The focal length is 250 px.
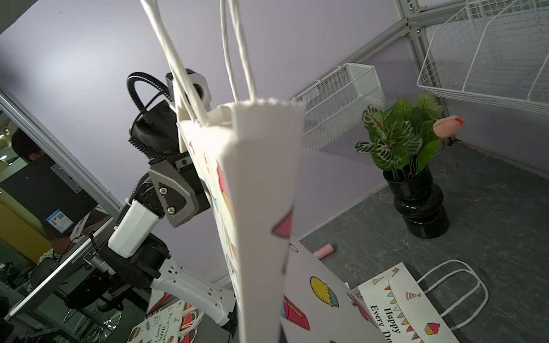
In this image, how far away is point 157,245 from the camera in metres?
0.526

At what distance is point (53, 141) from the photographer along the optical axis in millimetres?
680

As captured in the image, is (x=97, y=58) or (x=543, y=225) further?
(x=97, y=58)

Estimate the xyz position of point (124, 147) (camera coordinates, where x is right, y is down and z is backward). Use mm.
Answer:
(-457, -69, -729)

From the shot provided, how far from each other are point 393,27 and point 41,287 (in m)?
1.261

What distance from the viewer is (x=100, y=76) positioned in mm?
650

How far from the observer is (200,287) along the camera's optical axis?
57.7 centimetres

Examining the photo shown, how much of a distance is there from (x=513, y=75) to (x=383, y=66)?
0.291 m

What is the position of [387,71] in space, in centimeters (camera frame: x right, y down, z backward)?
(32.8, -27.2, -76.6)

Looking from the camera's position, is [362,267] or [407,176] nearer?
[407,176]

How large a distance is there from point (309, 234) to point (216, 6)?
2.283ft

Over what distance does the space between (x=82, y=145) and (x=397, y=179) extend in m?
0.862

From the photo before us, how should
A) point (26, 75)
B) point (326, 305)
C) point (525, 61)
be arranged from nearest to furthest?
point (326, 305) → point (525, 61) → point (26, 75)

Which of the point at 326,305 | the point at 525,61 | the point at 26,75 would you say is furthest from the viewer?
the point at 26,75

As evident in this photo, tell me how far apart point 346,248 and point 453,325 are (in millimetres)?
288

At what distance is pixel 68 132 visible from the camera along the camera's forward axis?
27.01 inches

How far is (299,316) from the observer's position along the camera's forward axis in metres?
0.149

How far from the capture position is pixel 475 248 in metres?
0.561

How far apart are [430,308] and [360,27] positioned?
2.153ft

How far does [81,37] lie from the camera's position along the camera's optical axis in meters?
0.612

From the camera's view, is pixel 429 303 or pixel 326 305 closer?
pixel 326 305

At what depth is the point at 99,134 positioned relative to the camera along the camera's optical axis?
703mm

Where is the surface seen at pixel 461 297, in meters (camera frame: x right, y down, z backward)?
(0.360, 0.229, -0.509)
